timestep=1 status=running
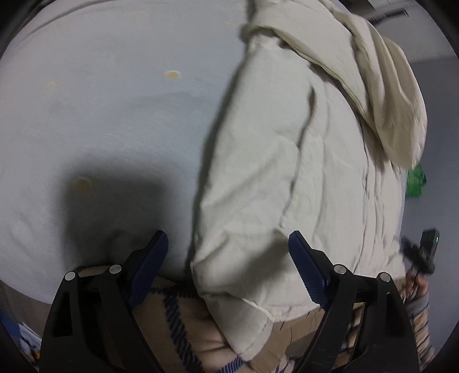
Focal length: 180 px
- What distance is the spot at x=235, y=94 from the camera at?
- 111 millimetres
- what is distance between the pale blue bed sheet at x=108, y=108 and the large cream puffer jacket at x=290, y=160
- 140 millimetres
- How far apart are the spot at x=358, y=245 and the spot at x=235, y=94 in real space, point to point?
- 233 millimetres
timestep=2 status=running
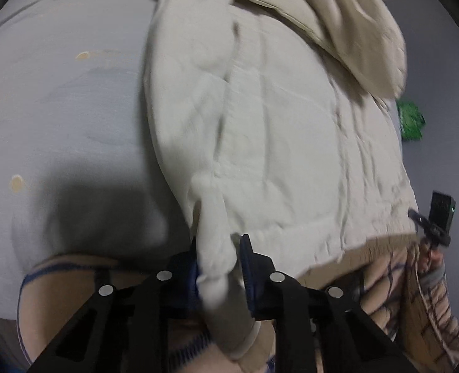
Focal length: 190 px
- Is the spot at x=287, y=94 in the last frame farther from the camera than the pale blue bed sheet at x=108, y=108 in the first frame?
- yes
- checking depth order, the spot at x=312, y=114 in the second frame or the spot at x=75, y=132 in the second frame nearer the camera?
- the spot at x=75, y=132 in the second frame
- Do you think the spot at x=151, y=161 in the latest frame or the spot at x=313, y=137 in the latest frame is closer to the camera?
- the spot at x=151, y=161 in the latest frame
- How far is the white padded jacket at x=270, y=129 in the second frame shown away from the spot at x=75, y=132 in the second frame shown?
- 135 millimetres
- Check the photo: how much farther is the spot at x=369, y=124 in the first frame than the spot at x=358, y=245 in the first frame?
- 36 millimetres
